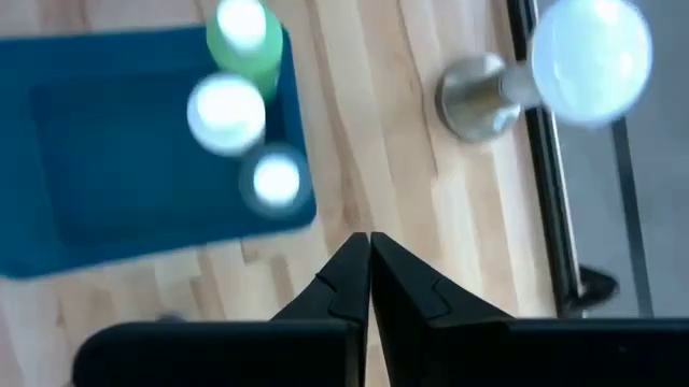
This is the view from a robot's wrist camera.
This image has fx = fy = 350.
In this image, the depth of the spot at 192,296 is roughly 35.9 cm.
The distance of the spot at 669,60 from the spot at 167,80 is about 208.4 cm.
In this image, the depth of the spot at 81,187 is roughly 33.4 cm.
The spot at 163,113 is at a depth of 34.6 cm.
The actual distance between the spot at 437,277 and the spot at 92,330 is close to 39.5 cm.
